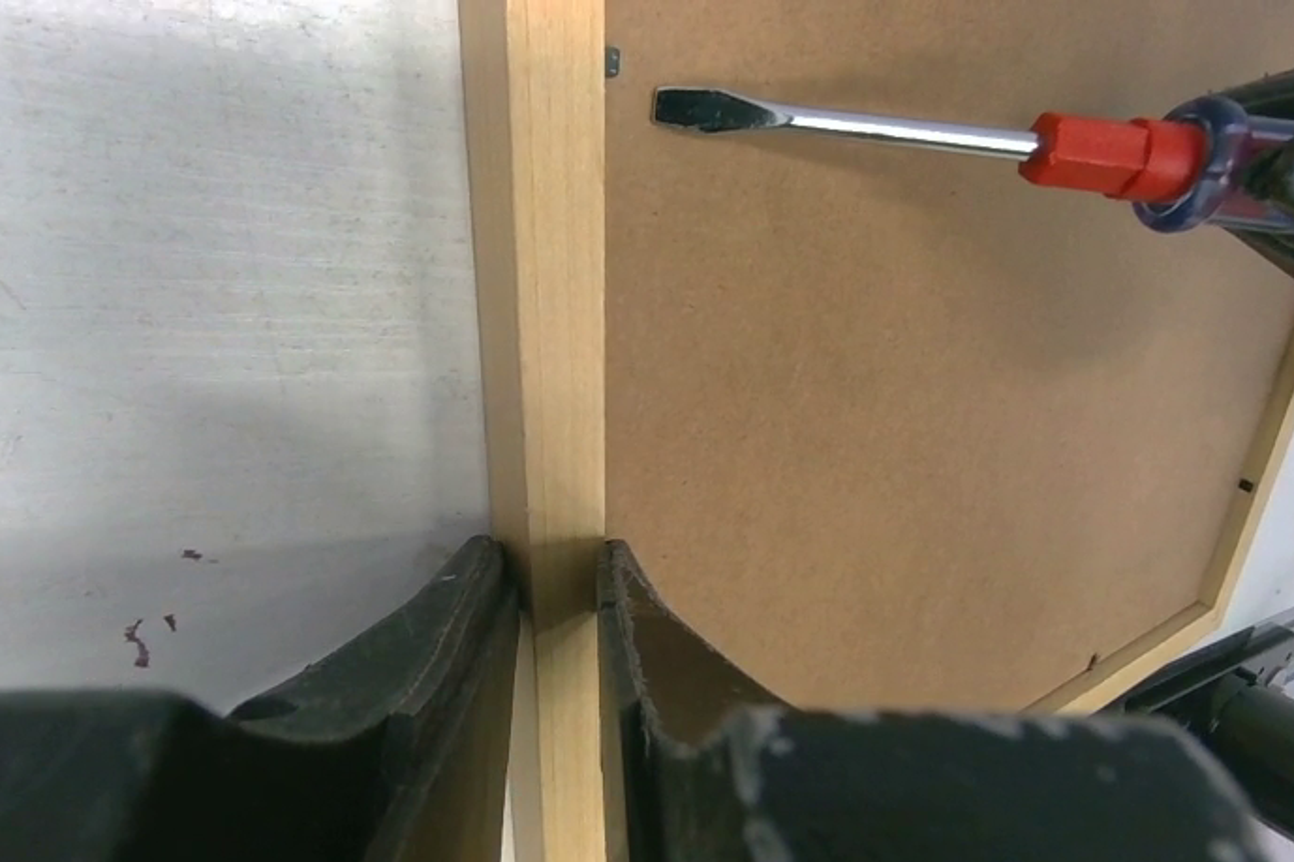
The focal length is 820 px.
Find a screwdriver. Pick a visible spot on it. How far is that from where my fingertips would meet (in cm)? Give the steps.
Where the fingertips would meet: pixel (549, 553), depth ≈ 14.9 cm
Screwdriver: pixel (1165, 164), depth ≈ 13.1 cm
Forward = object depth − fingertip depth = 13.1 − 14.9 = -1.8 cm
Right of the fingertips ≈ 10.1 cm
Down from the fingertips ≈ -6.5 cm
Distance = √(forward² + right² + down²) = √((-1.8)² + 10.1² + (-6.5)²) = 12.1 cm
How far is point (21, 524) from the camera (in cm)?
10.9
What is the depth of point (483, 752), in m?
0.10
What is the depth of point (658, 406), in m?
0.16
